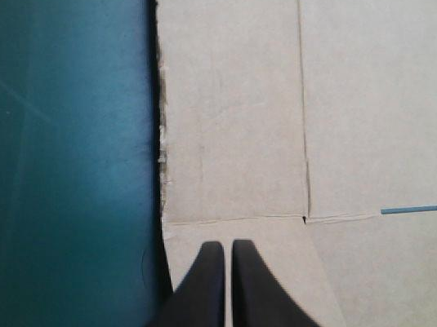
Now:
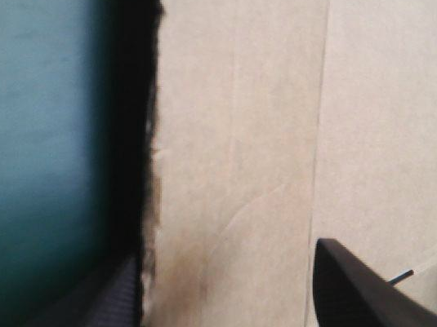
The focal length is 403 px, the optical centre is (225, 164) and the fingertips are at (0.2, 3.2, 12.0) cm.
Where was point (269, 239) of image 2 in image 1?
[256, 134]
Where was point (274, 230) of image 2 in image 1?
[260, 131]
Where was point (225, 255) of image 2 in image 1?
[217, 134]
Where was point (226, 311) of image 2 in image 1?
[222, 167]
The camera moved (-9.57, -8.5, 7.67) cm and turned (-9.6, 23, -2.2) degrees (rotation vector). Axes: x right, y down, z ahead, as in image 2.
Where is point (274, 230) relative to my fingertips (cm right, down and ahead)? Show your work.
In image 1: (260, 131)
Lens distortion: small
Without the rotation = (260, 131) rotated by (9.6, -23, 2.2) degrees = (95, 55)
Parallax in x = 95 - 274 = -179 px
Pixels from centre = 95 - 225 = -130 px
Depth = (focal length * move right - pixels from centre * move ahead) / parallax = (403 * (-9.57) - (-130) * 7.67) / (-179) = (-3856.71 - (-997.1)) / (-179) = -2859.61 / (-179) = 16.0 cm
Right of the camera = (x - centre x) * depth / focal length = (274 - 225) * 16.0 / 403 = 1.9 cm
Down from the camera = (y - centre y) * depth / focal length = (230 - 164) * 16.0 / 403 = 2.6 cm
Offset = (right, down, depth) - fingertips = (1.9, 2.6, 16.0) - (0.2, 3.2, 12.0) = (1.7, -0.6, 4.0) cm
Is that point where the fingertips would close? no
